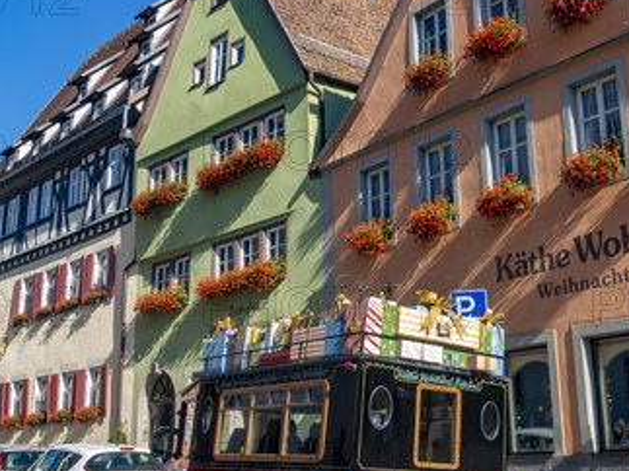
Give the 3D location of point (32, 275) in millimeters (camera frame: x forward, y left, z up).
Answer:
(32194, 9568, -1353)

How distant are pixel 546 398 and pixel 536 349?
81cm

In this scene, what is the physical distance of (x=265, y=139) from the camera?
73.8ft

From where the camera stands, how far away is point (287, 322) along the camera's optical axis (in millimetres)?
9451

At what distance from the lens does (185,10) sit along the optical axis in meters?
27.0

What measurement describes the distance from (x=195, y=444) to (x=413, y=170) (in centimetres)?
909

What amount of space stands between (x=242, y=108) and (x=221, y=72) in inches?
76.1

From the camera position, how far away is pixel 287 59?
22172 millimetres

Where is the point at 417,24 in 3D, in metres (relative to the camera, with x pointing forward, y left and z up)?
(18.73, -2.12, 4.35)

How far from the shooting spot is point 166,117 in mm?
26741

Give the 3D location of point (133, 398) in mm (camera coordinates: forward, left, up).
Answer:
(25646, 4922, -4443)

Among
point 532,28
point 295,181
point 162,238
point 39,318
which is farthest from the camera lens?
point 39,318

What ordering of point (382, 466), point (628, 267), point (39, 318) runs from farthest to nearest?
point (39, 318)
point (628, 267)
point (382, 466)

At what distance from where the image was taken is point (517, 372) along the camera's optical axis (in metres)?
15.4

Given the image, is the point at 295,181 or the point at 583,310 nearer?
the point at 583,310

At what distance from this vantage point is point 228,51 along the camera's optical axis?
81.1 feet

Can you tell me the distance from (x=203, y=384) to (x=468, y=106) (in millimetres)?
8649

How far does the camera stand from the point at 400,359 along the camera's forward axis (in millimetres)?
8577

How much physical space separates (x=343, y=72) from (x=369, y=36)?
3604 millimetres

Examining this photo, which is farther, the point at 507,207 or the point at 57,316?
the point at 57,316

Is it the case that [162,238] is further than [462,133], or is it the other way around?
[162,238]

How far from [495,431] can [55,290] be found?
23.7m

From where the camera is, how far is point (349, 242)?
1893 cm
